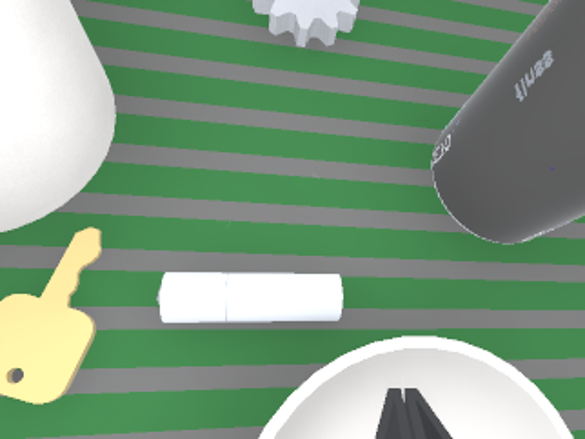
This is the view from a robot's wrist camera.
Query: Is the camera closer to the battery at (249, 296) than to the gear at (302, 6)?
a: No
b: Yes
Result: b: Yes
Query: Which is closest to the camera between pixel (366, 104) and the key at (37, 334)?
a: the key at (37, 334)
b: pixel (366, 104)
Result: a: the key at (37, 334)
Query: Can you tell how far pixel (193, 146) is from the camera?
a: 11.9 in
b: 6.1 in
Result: b: 6.1 in
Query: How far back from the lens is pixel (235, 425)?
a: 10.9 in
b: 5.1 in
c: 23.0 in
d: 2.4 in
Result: b: 5.1 in
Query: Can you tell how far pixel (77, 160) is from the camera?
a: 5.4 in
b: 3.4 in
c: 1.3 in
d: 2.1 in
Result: a: 5.4 in
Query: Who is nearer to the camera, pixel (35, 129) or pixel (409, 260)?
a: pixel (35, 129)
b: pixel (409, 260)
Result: a: pixel (35, 129)
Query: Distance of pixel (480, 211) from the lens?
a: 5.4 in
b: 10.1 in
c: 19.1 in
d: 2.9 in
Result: a: 5.4 in
